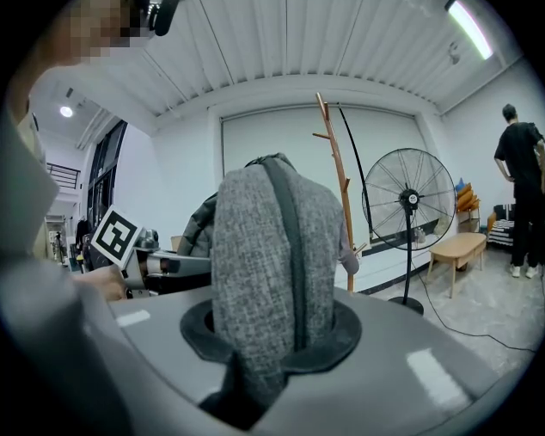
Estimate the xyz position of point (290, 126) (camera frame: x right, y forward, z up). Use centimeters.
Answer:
(22.7, 146.5, 118.4)

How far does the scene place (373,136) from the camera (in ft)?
4.48

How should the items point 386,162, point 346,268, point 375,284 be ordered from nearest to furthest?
point 346,268
point 386,162
point 375,284

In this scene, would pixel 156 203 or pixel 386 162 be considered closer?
pixel 386 162

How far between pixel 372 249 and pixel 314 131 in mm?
1752

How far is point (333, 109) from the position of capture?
1.41 m

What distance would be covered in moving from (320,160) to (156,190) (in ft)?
7.33

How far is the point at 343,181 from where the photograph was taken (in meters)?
0.55

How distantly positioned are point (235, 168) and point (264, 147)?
44.7 centimetres

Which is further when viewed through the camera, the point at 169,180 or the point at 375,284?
the point at 169,180

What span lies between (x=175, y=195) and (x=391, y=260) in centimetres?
286.8

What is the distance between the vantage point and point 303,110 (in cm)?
144.9

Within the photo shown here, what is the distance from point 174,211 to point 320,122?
2227 millimetres

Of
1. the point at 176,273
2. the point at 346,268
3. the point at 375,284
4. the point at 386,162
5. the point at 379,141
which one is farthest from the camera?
the point at 379,141

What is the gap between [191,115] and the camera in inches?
55.46

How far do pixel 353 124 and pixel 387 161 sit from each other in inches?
44.59

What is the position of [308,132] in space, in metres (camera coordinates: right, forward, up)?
(0.457, 1.447, 1.104)

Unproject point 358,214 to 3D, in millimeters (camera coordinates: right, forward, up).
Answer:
(1037, 1404, 37)

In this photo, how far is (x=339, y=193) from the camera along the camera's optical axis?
1424 millimetres

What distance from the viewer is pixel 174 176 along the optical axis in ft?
4.68

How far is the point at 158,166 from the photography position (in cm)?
145.7

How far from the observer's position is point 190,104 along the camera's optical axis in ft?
3.99

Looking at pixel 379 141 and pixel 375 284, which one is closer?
pixel 375 284
